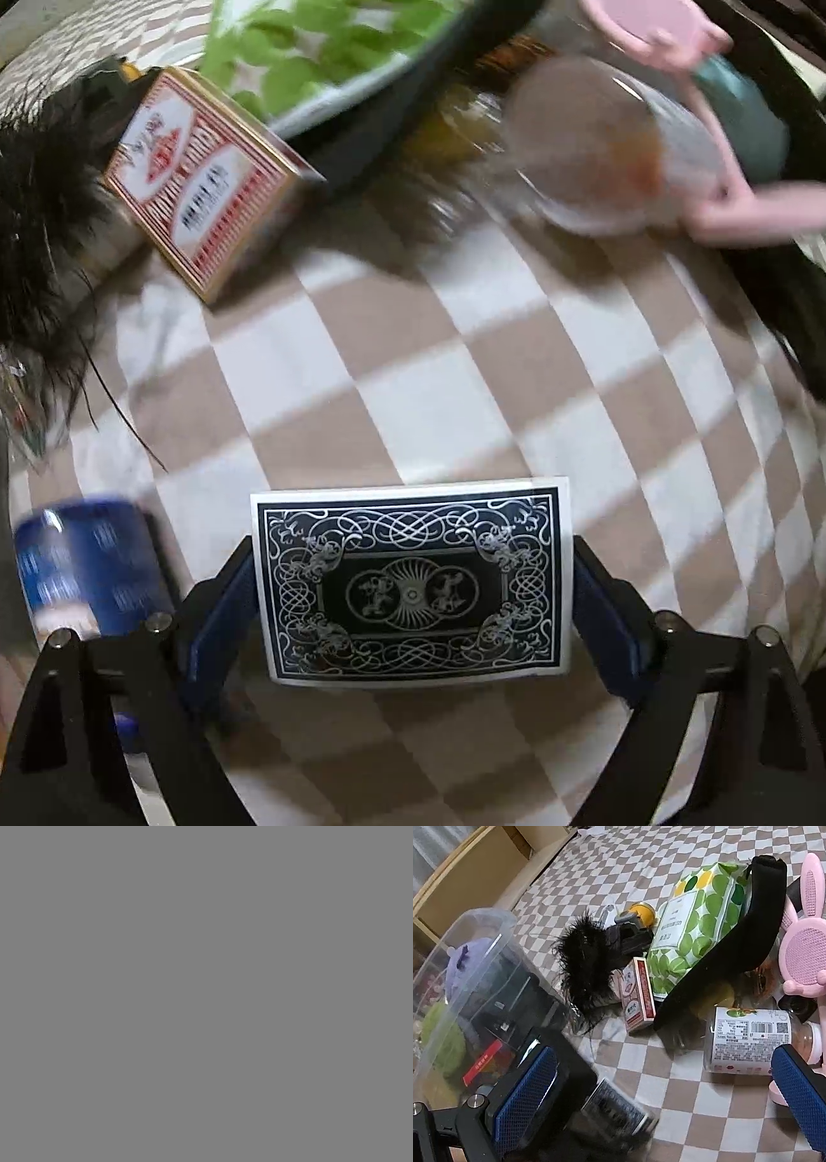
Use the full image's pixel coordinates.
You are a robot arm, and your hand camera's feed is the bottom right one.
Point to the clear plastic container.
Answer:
(452, 978)

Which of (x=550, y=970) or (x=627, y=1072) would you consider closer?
(x=627, y=1072)

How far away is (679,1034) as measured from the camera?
1.018ft

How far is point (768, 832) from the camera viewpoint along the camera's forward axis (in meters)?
0.402

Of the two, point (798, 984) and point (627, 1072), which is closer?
point (798, 984)

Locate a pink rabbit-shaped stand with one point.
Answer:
(814,961)

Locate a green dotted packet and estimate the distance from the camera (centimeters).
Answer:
[696, 920], 24.8 centimeters

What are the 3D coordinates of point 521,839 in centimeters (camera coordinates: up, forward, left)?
(71.1, 99.5, 50.2)

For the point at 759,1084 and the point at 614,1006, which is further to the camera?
the point at 614,1006

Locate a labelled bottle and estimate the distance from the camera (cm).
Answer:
(749, 1040), 19.6 cm

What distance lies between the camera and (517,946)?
0.308m

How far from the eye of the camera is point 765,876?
0.600 ft

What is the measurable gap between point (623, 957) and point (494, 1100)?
0.328 m

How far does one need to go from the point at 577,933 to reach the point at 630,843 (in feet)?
1.411

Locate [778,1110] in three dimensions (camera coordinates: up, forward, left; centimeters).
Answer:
(-12.3, 20.2, -15.2)

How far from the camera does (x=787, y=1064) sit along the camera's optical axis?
0.090 metres

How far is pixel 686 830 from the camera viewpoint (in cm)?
56.9

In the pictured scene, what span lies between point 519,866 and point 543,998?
93.6cm

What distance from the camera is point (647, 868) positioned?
0.551m

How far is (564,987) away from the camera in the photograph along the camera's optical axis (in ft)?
1.368

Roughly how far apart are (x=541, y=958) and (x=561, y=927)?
93 mm

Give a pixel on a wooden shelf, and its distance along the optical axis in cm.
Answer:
(498, 854), 91.5 cm

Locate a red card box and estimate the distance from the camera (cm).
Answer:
[638, 997], 32.7 cm
